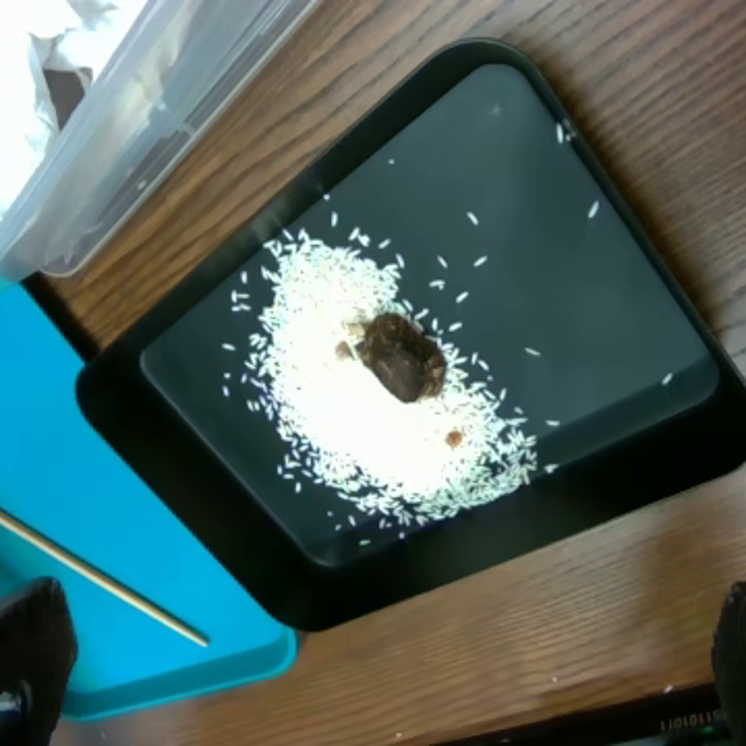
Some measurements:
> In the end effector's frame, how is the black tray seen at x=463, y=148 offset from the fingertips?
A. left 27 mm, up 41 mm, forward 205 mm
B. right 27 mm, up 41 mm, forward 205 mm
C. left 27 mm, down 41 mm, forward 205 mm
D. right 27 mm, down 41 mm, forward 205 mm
B. right 27 mm, up 41 mm, forward 205 mm
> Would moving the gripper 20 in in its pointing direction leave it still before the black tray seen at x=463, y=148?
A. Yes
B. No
B. No
